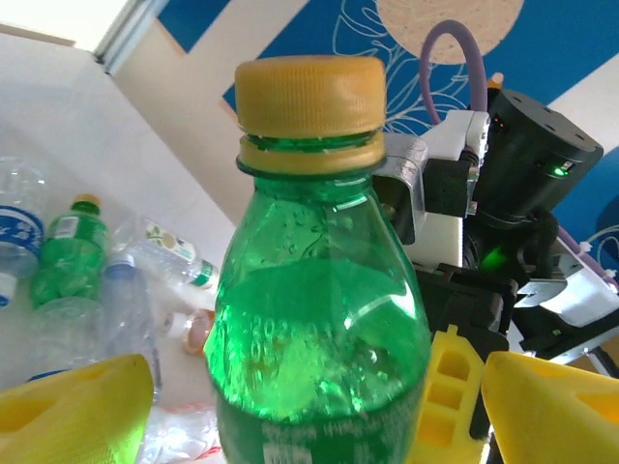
Q: Does the end effector need a leftward or rightward shift to align with the green label seen at (377, 437)?
A: Right
Q: Does the end effector need a leftward or rightward shift to align with the bottle seen at (73, 250)?
A: Left
Q: So how far away from us is the green label seen at (377, 437) in this picture?
A: 8.1cm
Q: How far forward along the gripper's axis does the bottle seen at (73, 250) sit relative to the gripper's fingertips?
A: 27.3cm
